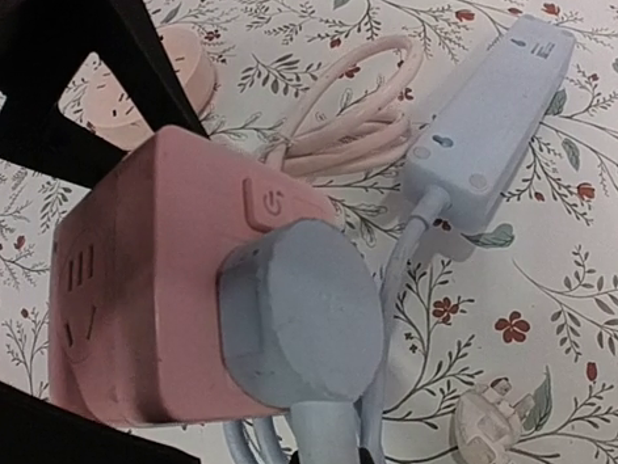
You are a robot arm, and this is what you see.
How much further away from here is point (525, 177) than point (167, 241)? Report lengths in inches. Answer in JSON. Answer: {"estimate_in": 6.1}
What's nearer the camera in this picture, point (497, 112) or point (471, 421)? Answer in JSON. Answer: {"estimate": "point (471, 421)"}
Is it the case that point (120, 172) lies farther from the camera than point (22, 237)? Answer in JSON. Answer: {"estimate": false}
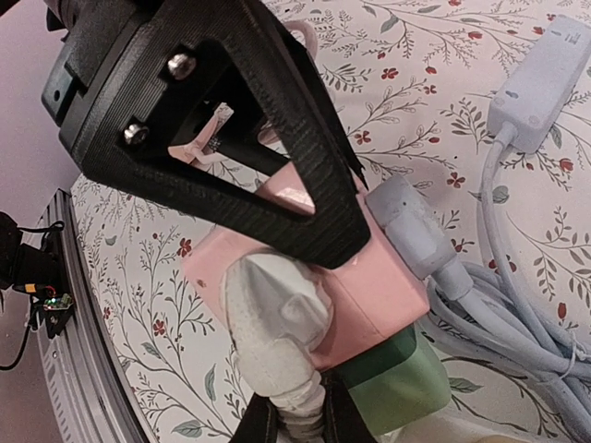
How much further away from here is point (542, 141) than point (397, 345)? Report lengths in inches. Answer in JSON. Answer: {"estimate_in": 3.1}
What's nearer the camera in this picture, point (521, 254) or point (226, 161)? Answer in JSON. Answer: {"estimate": "point (521, 254)"}
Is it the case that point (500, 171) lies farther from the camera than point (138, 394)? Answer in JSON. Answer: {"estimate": false}
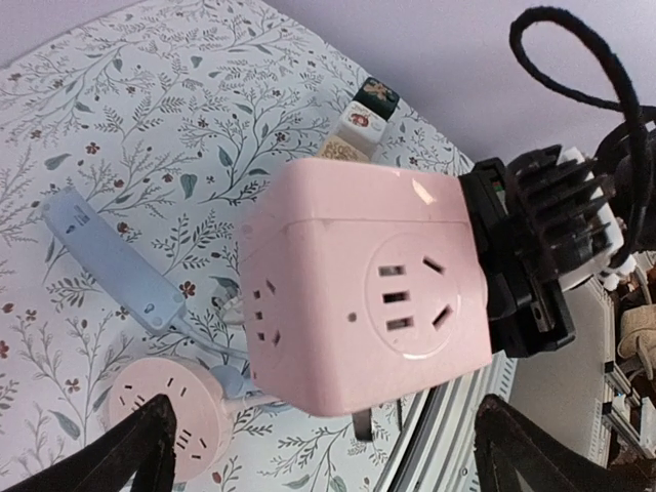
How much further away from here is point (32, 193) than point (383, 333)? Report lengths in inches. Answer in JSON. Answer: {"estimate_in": 7.3}
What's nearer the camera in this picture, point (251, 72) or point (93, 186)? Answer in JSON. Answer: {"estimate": "point (93, 186)"}
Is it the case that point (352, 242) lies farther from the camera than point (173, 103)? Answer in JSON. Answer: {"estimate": false}
